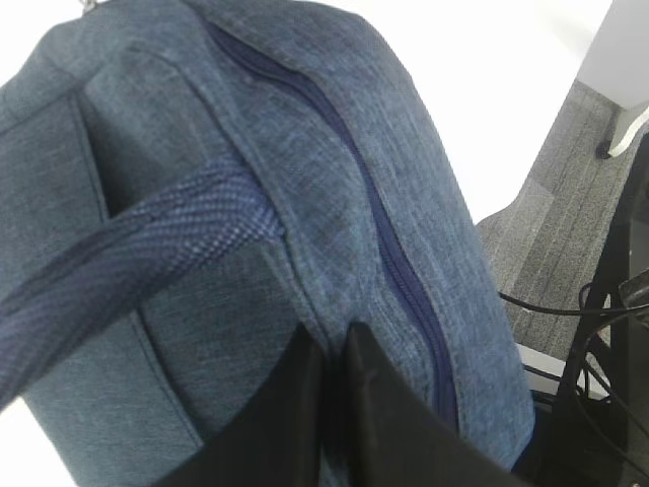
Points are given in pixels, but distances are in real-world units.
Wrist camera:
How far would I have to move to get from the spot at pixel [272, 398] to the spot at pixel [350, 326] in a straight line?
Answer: 2.7 cm
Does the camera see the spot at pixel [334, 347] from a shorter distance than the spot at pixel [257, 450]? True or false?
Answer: false
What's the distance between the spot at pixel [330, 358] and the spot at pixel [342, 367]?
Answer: 0.3 cm
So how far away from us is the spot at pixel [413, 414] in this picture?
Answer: 8.1 cm
